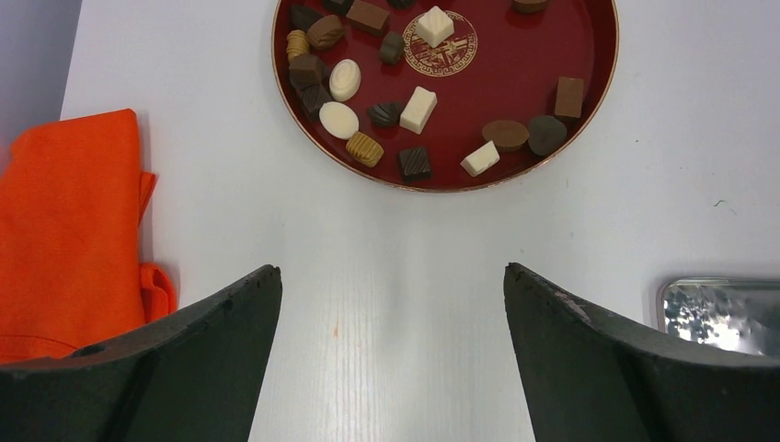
Planning a pinch grasp: is the chocolate at pixel 413,157 narrower than the 1 centimeter finger gap?
A. Yes
B. No
B.
I'd like the distance from the camera to the orange cloth.
A. 32.6 centimeters
B. 62.6 centimeters
A.
Distance from the red plate at pixel 515,50 to the orange cloth at pixel 79,292?
A. 78.0 centimeters
B. 141.0 centimeters
C. 43.1 centimeters
C.
